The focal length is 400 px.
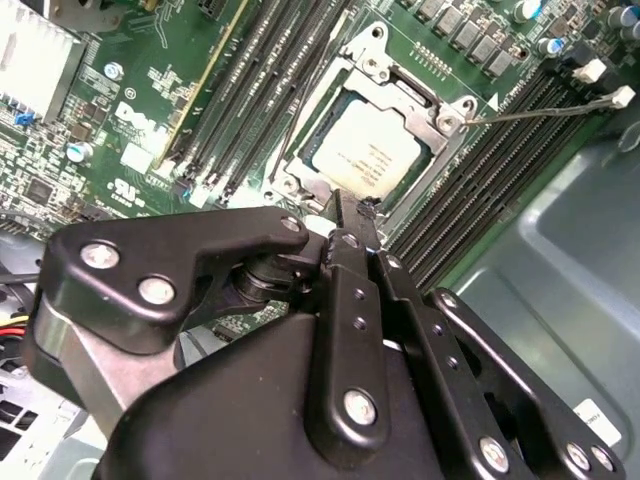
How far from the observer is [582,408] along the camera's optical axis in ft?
0.448

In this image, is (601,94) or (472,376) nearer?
(472,376)

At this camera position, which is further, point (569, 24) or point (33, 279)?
point (33, 279)

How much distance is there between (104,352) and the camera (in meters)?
0.065

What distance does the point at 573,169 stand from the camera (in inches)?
8.07

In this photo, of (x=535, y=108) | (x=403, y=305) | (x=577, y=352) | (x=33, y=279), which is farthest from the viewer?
(x=33, y=279)

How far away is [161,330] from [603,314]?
15.8cm

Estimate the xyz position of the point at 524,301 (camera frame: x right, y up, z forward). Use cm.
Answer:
(9.7, -3.0, 18.5)

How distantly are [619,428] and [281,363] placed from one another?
0.120m

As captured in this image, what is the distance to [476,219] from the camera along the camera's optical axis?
216mm

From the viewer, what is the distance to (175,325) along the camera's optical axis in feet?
0.221

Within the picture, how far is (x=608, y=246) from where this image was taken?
0.166 m

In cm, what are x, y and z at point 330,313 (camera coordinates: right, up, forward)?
(0.2, -1.6, 8.3)

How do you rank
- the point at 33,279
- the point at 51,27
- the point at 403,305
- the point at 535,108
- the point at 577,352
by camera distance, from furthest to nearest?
1. the point at 33,279
2. the point at 535,108
3. the point at 51,27
4. the point at 577,352
5. the point at 403,305

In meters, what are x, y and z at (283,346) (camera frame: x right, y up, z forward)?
(-0.007, -0.021, 0.077)

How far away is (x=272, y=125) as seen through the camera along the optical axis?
0.194 meters

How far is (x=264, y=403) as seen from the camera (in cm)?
6.3

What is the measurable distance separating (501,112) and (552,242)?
6.9cm

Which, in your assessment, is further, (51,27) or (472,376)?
(51,27)

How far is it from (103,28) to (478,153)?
175 millimetres

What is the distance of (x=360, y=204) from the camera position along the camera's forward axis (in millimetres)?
158

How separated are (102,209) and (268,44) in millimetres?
124
